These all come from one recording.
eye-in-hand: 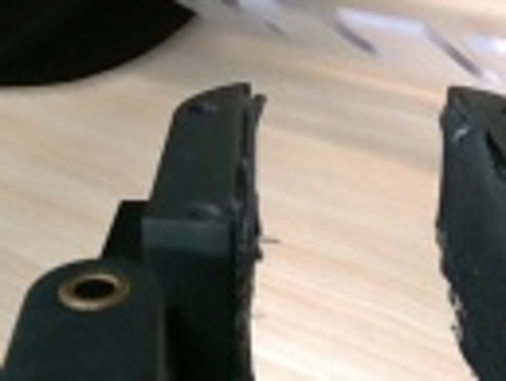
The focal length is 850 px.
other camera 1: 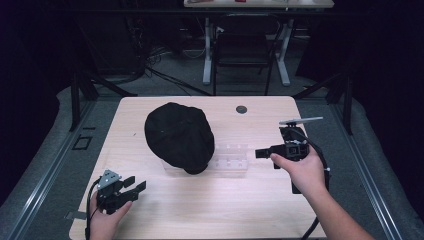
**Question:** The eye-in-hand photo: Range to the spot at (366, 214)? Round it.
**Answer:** The distance between the lens and the spot at (366, 214) is 0.31m.

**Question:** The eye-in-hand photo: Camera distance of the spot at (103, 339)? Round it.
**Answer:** In camera coordinates, the spot at (103, 339) has a depth of 0.07m.

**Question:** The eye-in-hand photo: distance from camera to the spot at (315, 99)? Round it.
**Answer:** The distance between the lens and the spot at (315, 99) is 0.32m.

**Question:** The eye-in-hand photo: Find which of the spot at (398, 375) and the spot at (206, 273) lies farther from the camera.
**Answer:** Ranking the spot at (398, 375) and the spot at (206, 273) by depth, the farther comes out as the spot at (398, 375).

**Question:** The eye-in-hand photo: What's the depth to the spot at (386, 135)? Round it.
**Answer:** Relative to the camera, the spot at (386, 135) sits at a depth of 0.31m.

